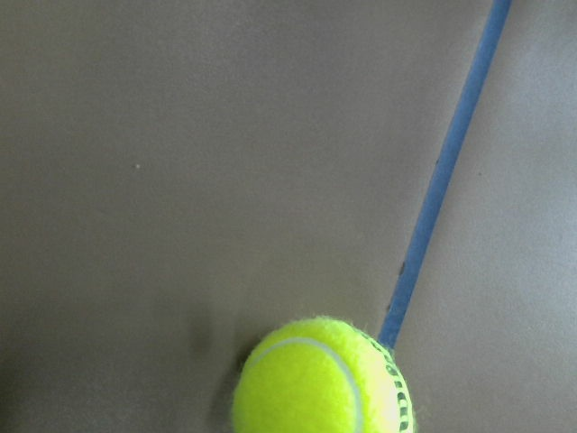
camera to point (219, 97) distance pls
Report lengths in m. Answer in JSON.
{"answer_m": 0.177}
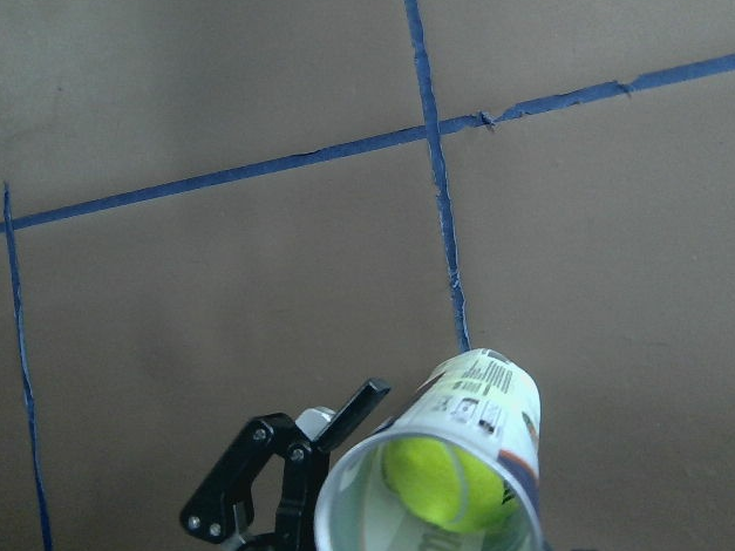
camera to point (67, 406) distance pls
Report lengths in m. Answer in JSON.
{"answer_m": 0.489}
